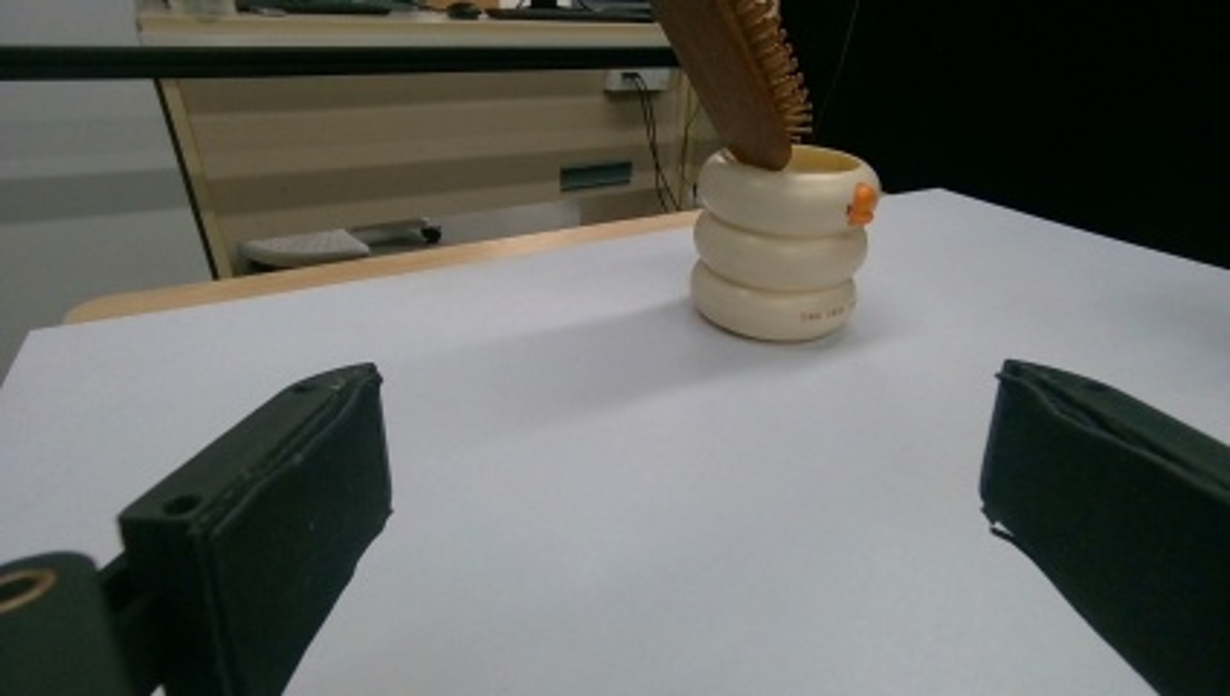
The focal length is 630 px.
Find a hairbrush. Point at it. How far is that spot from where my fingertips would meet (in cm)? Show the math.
Where the fingertips would meet: at (669, 389), depth ≈ 11.4 cm
Hairbrush: at (723, 33), depth ≈ 28.5 cm
Ahead = object depth - fingertip depth = 28.5 - 11.4 = 17.1 cm
Right of the fingertips ≈ 3.9 cm
Down from the fingertips ≈ -15.1 cm
Total distance = √(ahead² + right² + down²) = √(17.1² + 3.9² + (-15.1)²) = 23.1 cm
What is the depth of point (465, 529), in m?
0.236
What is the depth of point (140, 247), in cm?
121.2
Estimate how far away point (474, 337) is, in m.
0.369
